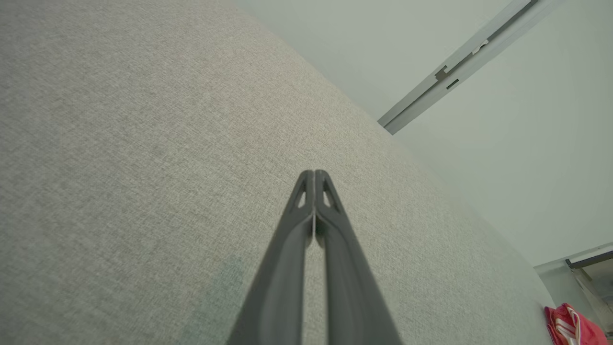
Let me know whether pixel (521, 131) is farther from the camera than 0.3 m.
Yes.
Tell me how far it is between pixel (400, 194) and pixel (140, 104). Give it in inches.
12 in.
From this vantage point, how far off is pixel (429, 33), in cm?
58 cm.
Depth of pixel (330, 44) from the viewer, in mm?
639 mm.
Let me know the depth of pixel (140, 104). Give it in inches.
7 in.
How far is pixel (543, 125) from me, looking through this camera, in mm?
636 mm.
